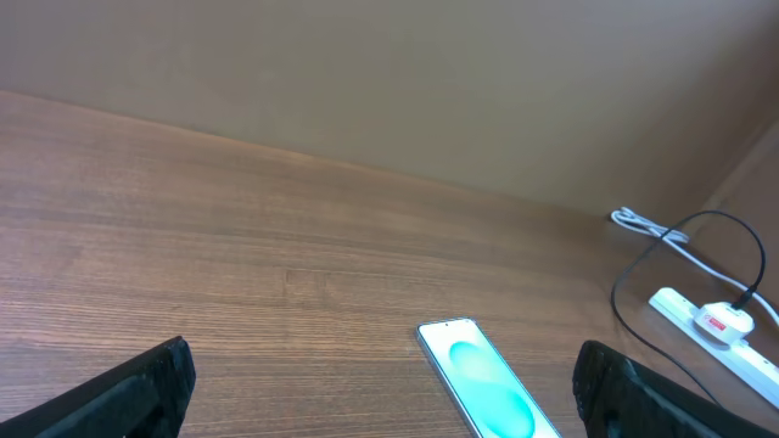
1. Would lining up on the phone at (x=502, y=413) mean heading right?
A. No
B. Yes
B. Yes
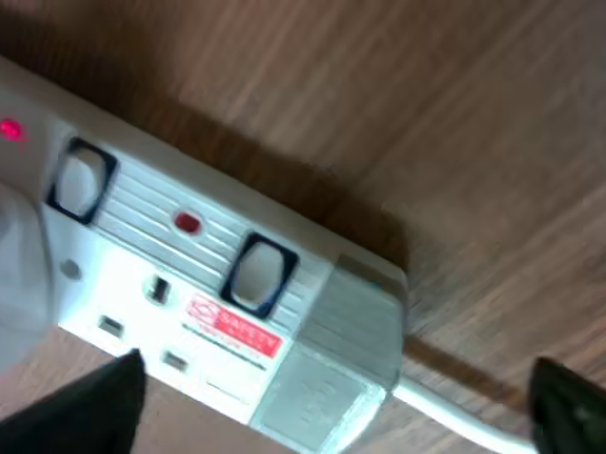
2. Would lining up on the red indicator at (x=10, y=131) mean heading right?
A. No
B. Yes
A. No
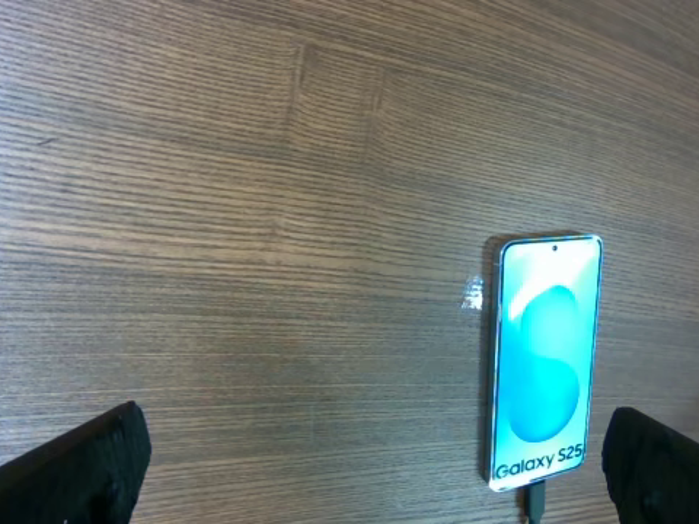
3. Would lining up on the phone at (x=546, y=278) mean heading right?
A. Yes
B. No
A. Yes
